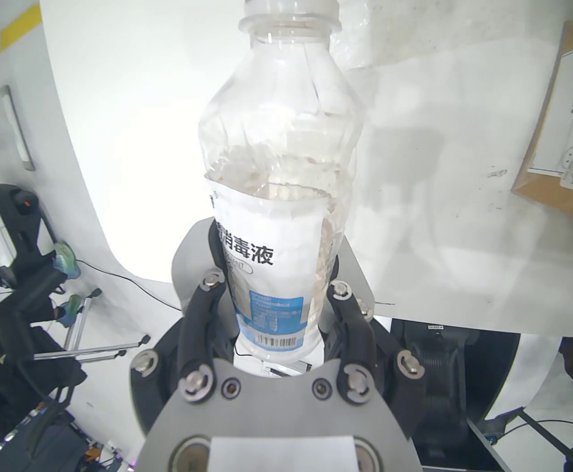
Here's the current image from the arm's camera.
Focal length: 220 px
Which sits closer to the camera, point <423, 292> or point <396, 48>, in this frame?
Point <396, 48>

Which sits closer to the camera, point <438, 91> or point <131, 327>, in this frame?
Point <438, 91>

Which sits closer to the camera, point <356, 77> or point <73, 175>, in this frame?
Point <356, 77>

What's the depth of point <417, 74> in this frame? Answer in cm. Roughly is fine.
Approximately 14 centimetres

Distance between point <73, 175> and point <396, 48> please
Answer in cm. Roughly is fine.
Approximately 155 centimetres

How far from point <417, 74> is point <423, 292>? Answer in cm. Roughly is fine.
Approximately 18 centimetres

